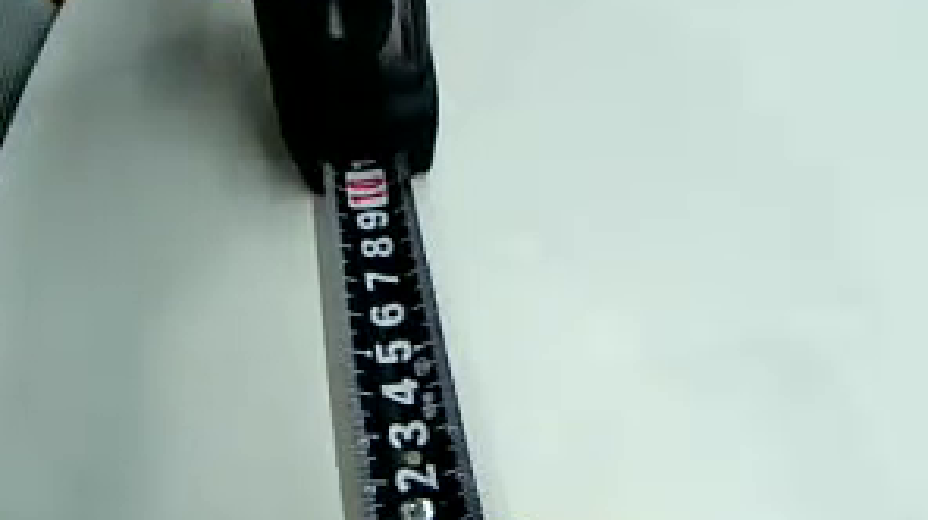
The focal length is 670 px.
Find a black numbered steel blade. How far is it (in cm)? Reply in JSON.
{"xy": [421, 493], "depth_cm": 12.7}
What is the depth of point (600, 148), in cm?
19.9
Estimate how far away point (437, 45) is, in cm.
23.5
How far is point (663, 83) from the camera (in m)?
0.22
